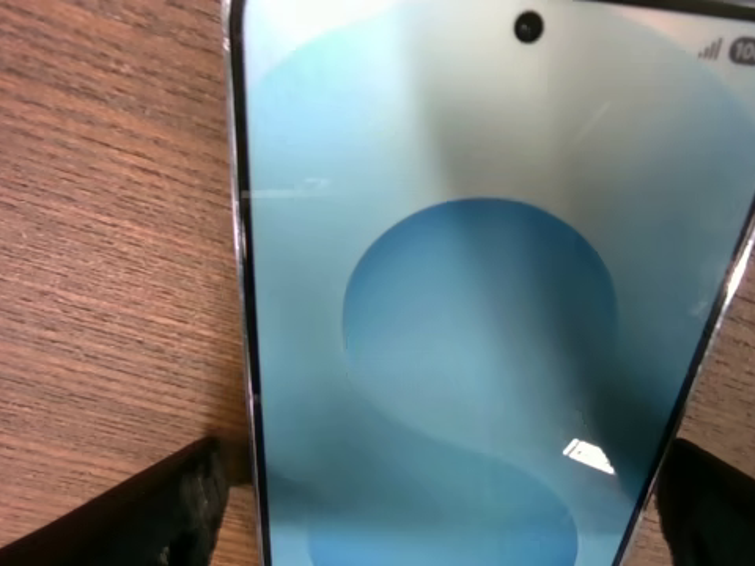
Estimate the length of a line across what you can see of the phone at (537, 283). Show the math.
Actual span ~ 7.8 cm
Edge pixels: (241, 283), (738, 283)
Apparent span = 738 - 241 = 497 px
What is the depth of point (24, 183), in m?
0.074
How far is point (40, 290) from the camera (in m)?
0.082
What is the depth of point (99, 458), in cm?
9.7
